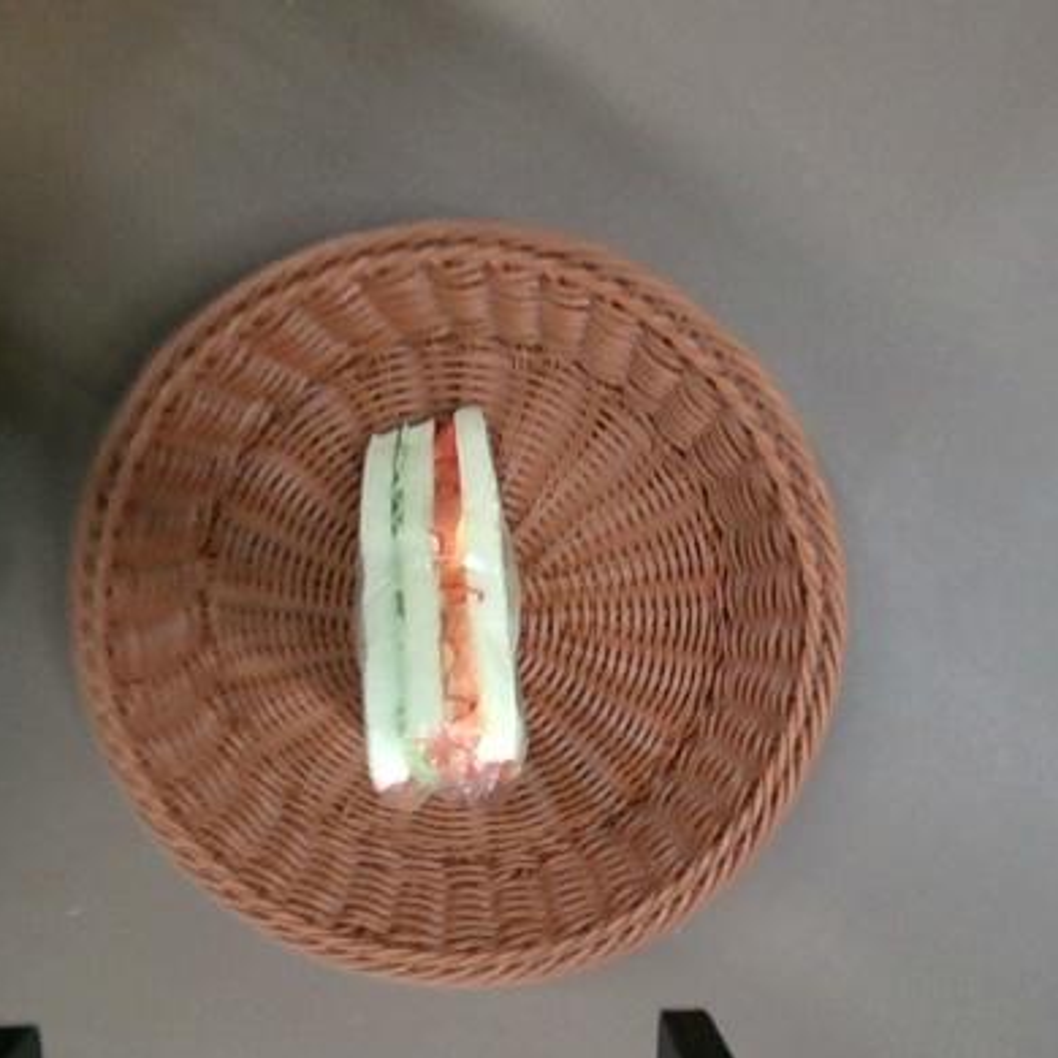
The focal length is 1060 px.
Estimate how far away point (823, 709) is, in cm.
40.0
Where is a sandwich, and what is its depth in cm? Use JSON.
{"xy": [440, 611], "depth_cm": 35.5}
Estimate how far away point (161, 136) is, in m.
0.412
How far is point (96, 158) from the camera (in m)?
0.415
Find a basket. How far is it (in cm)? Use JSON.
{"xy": [690, 625], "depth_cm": 43.7}
